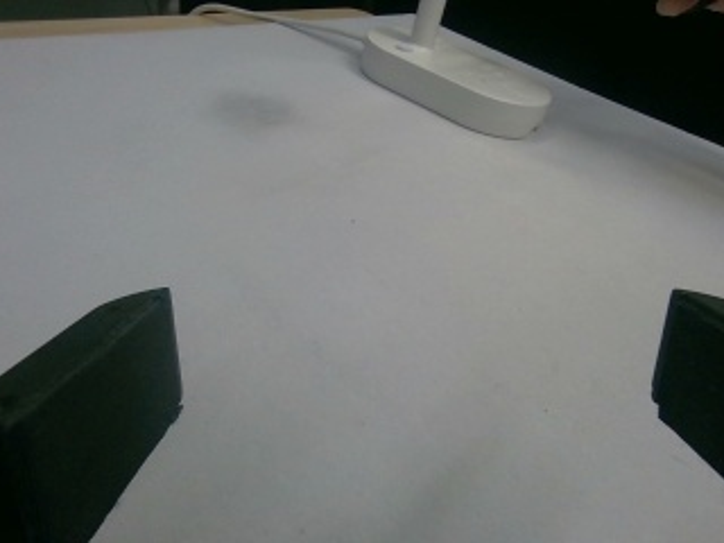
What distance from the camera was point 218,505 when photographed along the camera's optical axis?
14.3 cm

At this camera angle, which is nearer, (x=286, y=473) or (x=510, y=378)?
(x=286, y=473)

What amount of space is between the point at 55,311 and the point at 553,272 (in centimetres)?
23.5

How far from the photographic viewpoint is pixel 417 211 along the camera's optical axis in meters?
0.286

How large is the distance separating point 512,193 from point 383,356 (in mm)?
181

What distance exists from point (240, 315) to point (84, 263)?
6.9 cm

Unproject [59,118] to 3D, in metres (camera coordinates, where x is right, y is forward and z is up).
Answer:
(-0.174, 0.282, 0.088)

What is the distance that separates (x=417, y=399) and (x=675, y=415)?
109 mm

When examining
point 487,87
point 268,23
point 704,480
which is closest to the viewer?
point 704,480

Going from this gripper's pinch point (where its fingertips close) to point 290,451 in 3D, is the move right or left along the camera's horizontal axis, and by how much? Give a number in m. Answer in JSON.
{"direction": "left", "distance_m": 0.035}

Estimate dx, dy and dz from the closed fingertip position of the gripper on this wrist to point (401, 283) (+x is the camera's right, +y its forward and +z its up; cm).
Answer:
(0.7, 12.2, 0.0)

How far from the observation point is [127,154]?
0.269 meters

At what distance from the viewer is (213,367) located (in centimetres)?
17.8

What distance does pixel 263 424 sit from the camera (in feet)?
0.542

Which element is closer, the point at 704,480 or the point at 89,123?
the point at 704,480

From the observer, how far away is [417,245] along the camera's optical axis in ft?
0.854

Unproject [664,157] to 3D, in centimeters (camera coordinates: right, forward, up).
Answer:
(27.9, 44.4, 10.5)

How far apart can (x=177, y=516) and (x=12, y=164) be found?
0.201m

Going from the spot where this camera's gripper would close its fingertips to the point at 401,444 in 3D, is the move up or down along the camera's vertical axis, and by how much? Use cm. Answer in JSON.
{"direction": "down", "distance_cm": 5.4}

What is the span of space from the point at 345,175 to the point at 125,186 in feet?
0.401

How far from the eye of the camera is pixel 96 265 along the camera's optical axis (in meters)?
0.203

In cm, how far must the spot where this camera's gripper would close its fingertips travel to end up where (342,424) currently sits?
7.8

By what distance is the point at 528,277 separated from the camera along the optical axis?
0.852 ft

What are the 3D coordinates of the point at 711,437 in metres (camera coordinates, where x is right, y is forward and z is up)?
(0.057, 0.078, -0.027)

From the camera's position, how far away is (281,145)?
0.312 metres

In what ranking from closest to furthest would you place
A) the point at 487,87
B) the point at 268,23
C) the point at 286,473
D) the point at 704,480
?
the point at 286,473 → the point at 704,480 → the point at 487,87 → the point at 268,23

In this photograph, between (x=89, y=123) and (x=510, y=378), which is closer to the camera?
(x=510, y=378)
